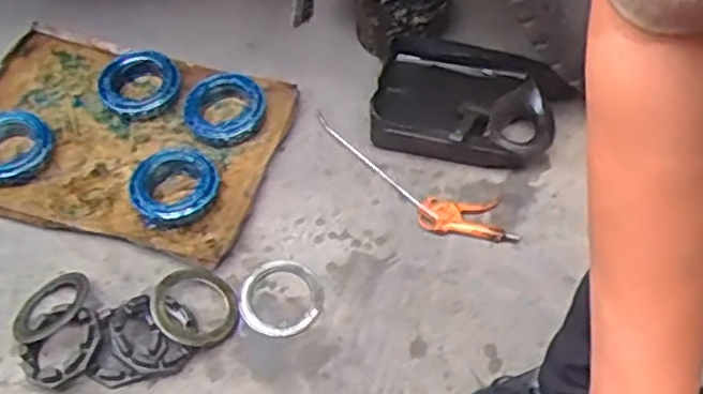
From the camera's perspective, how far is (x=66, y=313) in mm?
1036

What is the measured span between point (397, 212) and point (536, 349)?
0.298 meters

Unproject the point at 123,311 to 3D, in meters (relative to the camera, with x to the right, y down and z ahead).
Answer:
(-0.321, 0.161, 1.033)

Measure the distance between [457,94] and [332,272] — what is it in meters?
0.415

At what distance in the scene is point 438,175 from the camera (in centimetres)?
121.8

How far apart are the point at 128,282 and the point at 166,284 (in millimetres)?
79

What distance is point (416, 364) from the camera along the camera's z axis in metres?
1.034

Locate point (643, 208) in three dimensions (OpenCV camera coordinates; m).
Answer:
(0.131, 0.005, 0.329)

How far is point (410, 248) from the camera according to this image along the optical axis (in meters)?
1.132

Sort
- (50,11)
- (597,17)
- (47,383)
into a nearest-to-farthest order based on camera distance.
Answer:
(597,17), (47,383), (50,11)

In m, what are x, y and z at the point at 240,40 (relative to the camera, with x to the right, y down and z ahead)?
(-0.211, -0.299, 1.397)

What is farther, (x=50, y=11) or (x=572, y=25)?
(x=50, y=11)

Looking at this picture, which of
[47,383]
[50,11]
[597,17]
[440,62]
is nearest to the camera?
[597,17]

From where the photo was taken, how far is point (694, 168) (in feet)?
1.050

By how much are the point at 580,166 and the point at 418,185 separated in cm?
26.9

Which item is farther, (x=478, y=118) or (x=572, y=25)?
(x=478, y=118)

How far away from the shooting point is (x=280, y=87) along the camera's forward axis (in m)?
1.292

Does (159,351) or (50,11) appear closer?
(159,351)

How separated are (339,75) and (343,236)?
0.336m

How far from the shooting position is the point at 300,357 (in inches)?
40.94

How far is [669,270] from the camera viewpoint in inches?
13.22

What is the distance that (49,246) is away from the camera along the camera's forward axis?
113.7 cm

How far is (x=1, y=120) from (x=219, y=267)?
1.528 ft
